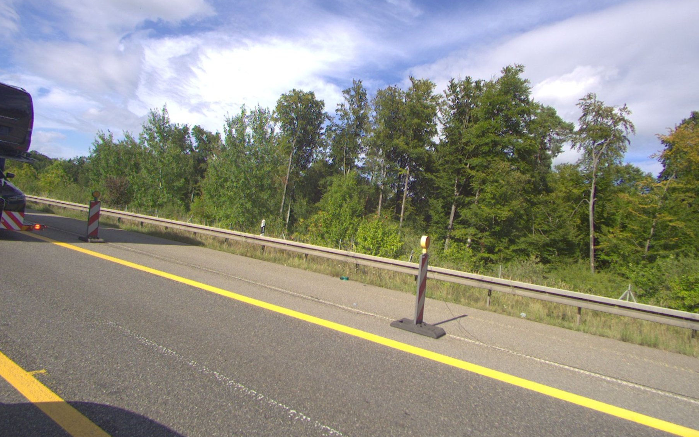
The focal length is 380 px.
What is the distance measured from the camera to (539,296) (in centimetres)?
868

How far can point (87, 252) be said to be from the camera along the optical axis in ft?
31.3

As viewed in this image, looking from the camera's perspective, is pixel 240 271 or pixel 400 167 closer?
pixel 240 271

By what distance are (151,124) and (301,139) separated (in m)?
36.5

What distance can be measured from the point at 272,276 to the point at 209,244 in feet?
20.9

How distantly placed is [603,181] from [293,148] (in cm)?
4988

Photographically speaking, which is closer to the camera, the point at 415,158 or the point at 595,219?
the point at 595,219

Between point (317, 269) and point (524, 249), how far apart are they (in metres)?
31.3

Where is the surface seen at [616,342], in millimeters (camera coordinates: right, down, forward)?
(5026, 2246, 7018)

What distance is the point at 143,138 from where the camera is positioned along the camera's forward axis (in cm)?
3694

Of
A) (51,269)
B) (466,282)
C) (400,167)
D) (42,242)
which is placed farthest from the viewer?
(400,167)

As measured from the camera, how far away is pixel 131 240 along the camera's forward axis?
13.3m

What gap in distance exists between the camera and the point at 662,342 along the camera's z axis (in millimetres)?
7153

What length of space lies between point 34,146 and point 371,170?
2241 inches

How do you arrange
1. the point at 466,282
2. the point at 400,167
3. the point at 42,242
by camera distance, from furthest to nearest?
1. the point at 400,167
2. the point at 42,242
3. the point at 466,282

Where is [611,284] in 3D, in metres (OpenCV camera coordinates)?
(12.46, 3.00, 17.77)

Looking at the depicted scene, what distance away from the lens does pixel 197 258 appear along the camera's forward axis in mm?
11159

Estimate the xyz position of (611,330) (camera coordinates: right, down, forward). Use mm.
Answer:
(5393, 2216, 7685)

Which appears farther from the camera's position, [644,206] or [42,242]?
[644,206]

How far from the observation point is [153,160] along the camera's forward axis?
126ft

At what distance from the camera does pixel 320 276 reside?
1075cm

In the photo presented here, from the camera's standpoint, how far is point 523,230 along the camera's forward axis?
127 ft

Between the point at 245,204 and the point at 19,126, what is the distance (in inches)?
772
